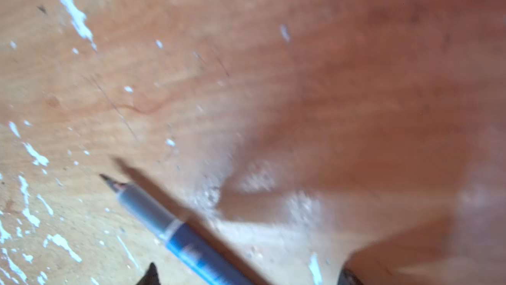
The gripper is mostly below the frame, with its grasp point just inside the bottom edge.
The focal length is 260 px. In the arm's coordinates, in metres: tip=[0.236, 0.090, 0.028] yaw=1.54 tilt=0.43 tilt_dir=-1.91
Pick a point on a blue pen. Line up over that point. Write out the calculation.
Blue pen: at (213, 269)
Spot straight below the gripper: (260, 254)
Gap right in the image ≈ -0.019 m
Gap up in the image ≈ -0.009 m
Image right, in the arm's axes = (cos(yaw), sin(yaw)) = (cos(1.54), sin(1.54)) = (0.031, 1.000)
Image up, in the arm's axes = (-sin(yaw), cos(yaw)) = (-1.000, 0.031)
Move = gap right · image right + gap up · image up = -0.019 · (0.031, 1.000) + (-0.009) · (-1.000, 0.031) = (0.008, -0.019) m
Target = tip + move = (0.236, 0.090) + (0.008, -0.019) = (0.244, 0.071) m
Distance to move = √(0.008² + (-0.019)²) = 0.021 m
Lined up before the move (within 0.02 m)? 0.021 ≥ 0.02, so no
